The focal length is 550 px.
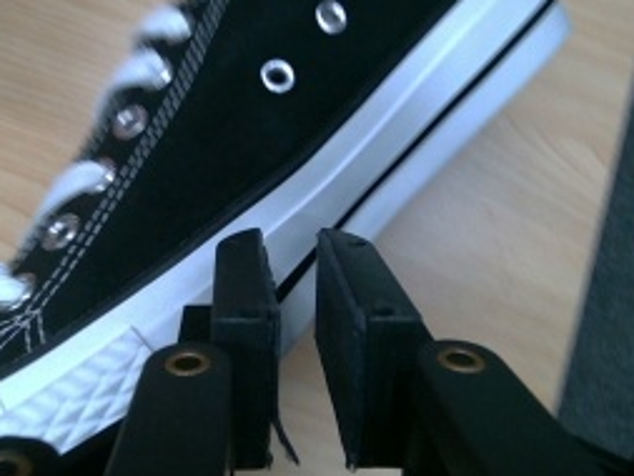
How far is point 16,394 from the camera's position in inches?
3.82

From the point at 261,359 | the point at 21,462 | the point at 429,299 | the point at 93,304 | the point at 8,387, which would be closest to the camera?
the point at 21,462

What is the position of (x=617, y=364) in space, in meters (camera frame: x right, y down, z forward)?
(0.454, 0.193, 0.896)

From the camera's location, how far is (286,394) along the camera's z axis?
190mm

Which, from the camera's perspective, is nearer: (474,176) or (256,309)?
(256,309)

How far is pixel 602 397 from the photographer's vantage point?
88.3 cm

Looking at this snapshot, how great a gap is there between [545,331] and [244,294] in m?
0.161

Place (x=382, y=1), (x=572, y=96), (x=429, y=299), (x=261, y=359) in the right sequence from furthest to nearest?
(x=572, y=96) → (x=429, y=299) → (x=382, y=1) → (x=261, y=359)

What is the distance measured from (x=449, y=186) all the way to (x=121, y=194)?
0.133 metres

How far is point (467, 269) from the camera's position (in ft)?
0.692

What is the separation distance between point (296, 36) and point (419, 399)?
0.099 meters

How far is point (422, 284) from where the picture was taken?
0.207m

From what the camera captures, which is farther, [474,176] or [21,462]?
[474,176]

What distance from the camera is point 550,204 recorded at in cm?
22.2

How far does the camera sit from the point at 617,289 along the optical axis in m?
0.919

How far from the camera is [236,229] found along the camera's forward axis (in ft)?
0.408

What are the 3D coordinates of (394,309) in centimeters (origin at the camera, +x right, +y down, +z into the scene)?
(1.1, 1.0, 7.9)

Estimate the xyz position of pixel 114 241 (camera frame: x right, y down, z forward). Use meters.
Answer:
(-0.048, 0.001, 0.125)

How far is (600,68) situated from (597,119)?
0.075ft

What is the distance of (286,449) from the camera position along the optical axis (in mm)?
179

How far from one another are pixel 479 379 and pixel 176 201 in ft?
0.277

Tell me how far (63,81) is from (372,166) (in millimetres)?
136

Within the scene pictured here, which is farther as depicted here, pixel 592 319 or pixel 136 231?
pixel 592 319
